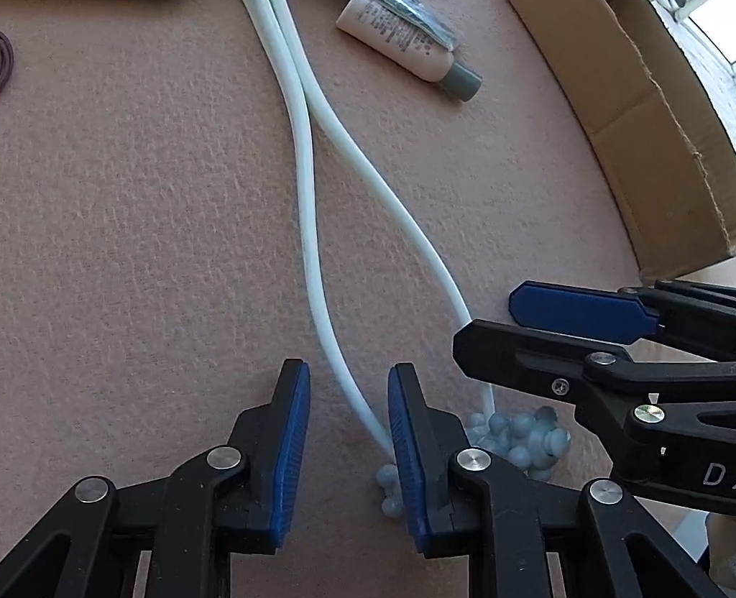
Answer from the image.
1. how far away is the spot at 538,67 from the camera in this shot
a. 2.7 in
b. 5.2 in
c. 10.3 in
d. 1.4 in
c
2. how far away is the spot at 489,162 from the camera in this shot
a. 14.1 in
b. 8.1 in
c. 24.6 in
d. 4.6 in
b
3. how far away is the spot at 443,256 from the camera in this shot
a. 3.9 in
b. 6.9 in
b
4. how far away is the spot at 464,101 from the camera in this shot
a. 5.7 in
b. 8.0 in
b
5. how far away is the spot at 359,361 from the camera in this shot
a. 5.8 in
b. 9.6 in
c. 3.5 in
a
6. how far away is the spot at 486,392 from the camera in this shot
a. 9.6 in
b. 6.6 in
b
